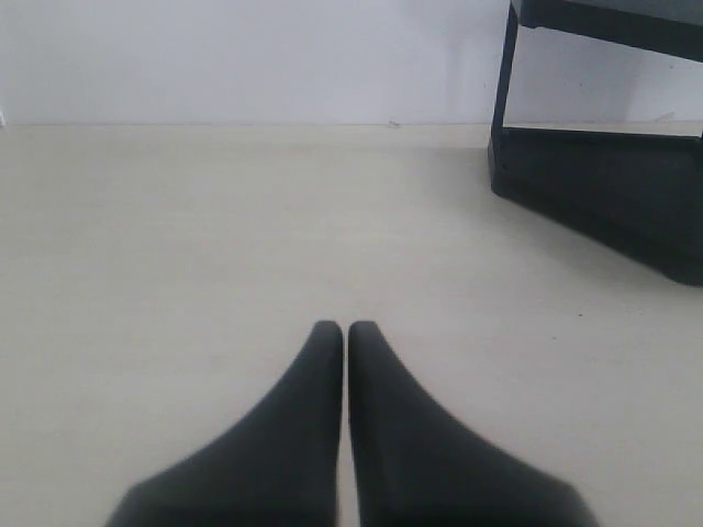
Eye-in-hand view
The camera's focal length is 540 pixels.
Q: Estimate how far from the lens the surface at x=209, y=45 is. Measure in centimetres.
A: 63.8 cm
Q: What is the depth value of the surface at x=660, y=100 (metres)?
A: 0.633 m
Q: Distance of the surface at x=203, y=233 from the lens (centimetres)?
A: 48.3 cm
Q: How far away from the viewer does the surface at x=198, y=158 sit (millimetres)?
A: 610 mm
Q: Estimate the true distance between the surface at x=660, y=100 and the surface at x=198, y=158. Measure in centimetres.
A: 53.6 cm
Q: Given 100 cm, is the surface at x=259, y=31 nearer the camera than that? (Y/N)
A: Y
